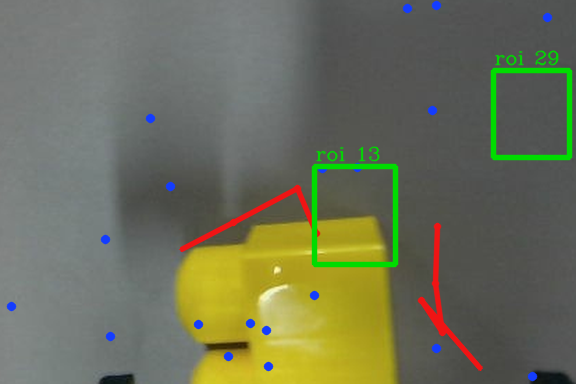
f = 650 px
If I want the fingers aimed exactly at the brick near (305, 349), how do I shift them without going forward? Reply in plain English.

0.8 cm left and 0.6 cm up, roughly.

